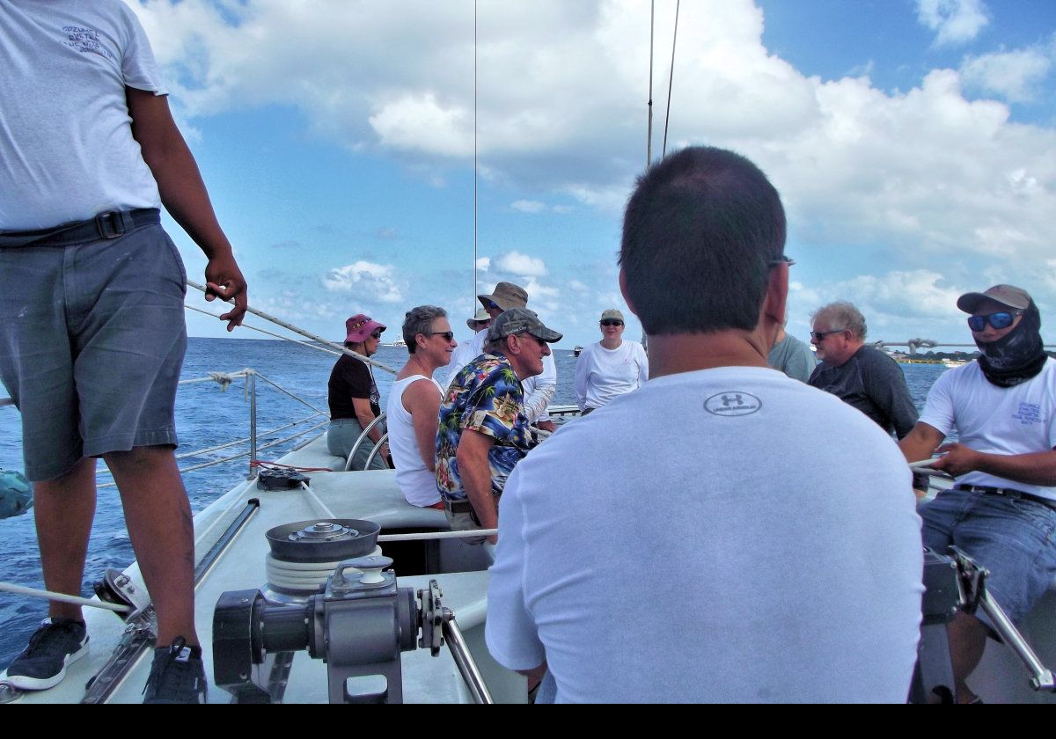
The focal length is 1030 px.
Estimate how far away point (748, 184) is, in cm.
147.0
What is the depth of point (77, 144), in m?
1.91
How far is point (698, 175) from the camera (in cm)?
148.3
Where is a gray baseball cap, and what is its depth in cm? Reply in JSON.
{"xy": [521, 326], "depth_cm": 324.5}
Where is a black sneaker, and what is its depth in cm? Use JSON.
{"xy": [176, 675], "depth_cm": 182.8}
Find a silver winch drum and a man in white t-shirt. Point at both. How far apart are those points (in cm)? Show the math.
Silver winch drum: at (313, 554), depth ≈ 199.8 cm
Man in white t-shirt: at (709, 490), depth ≈ 133.7 cm
Difference in the image plane ≈ 68.3 cm
Depth difference = 199.8 - 133.7 = 66.1 cm
Distance = √(difference in the image plane² + depth difference²) = √(68.3² + 66.1²) = 95.0 cm
